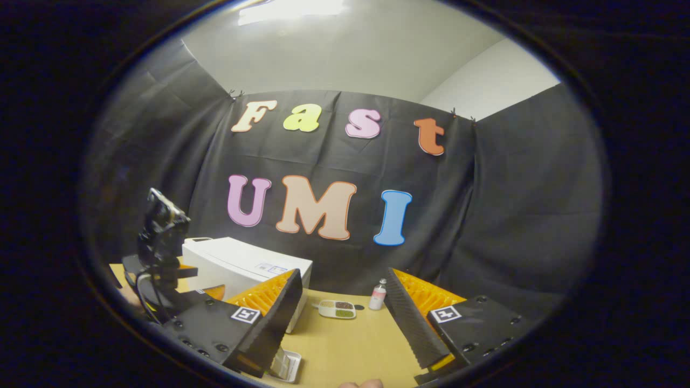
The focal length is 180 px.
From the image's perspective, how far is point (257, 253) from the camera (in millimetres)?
571

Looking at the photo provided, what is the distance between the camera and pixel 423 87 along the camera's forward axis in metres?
1.512

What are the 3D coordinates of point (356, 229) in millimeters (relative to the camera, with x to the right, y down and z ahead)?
(47, 170, 792)

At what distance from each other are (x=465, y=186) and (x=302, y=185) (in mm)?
875

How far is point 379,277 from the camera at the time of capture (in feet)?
2.562

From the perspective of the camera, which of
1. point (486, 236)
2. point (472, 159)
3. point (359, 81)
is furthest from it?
point (359, 81)

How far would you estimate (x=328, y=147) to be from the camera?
826 millimetres

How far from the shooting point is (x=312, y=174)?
81.1 cm

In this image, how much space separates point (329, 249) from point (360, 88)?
1.997 metres

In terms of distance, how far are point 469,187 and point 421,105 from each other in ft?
2.098

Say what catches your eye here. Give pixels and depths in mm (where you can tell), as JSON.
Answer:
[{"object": "small divided dish", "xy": [337, 309], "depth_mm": 603}, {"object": "microwave", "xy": [237, 261], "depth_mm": 438}, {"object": "white food tray", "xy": [287, 365]}, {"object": "little bottle", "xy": [378, 295], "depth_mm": 627}]

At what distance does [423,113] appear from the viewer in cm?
84.0

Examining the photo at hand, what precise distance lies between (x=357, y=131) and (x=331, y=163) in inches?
9.48

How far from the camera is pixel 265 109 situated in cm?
84.1

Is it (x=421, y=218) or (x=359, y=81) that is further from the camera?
(x=359, y=81)

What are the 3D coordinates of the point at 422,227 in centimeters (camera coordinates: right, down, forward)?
(38.3, 16.6, 78.8)

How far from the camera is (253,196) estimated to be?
0.799 m

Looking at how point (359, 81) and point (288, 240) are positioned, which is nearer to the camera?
point (288, 240)
